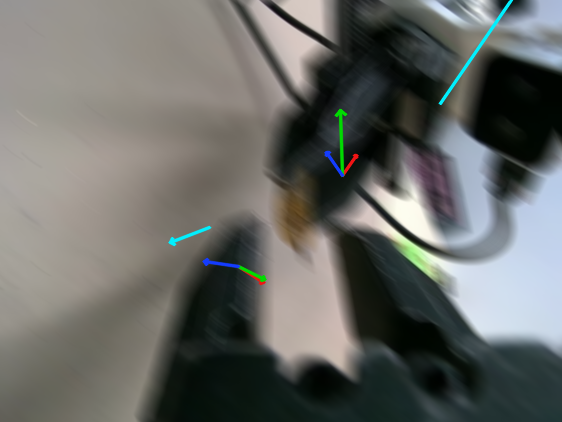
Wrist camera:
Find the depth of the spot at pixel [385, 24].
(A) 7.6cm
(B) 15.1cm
B
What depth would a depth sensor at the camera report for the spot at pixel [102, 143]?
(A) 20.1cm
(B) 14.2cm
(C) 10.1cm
B
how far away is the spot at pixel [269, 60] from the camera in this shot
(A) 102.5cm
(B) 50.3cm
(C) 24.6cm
C
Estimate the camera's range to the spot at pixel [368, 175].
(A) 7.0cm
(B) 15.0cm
B
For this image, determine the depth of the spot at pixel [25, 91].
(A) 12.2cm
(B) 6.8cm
A
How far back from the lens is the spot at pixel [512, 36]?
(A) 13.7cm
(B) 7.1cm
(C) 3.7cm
A
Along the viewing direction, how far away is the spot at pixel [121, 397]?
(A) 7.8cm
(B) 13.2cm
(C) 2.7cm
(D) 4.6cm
B
